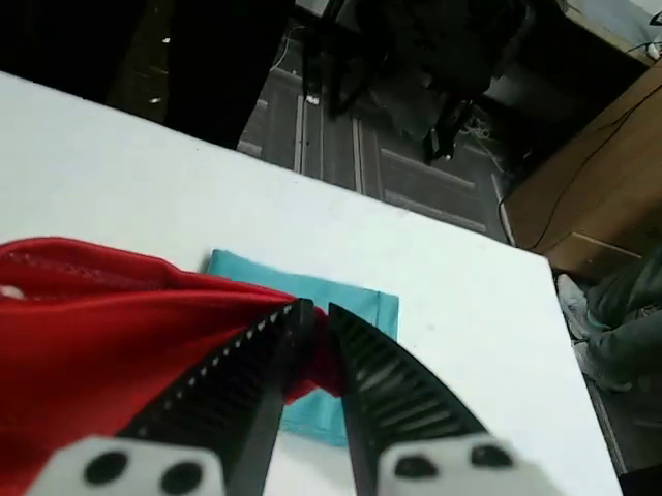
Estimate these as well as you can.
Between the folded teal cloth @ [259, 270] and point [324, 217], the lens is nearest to the folded teal cloth @ [259, 270].
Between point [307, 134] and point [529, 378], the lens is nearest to point [529, 378].
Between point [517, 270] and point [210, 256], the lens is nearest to point [210, 256].
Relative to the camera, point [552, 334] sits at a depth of fifty-two centimetres.
